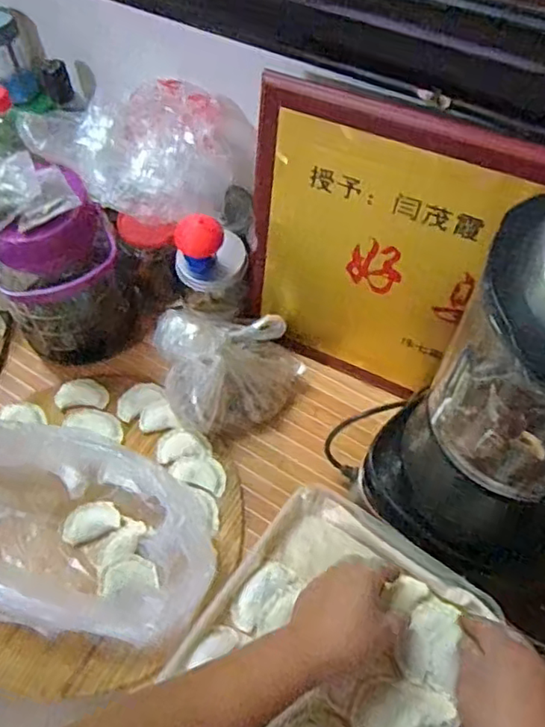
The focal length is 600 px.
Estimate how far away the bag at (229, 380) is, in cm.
70.6
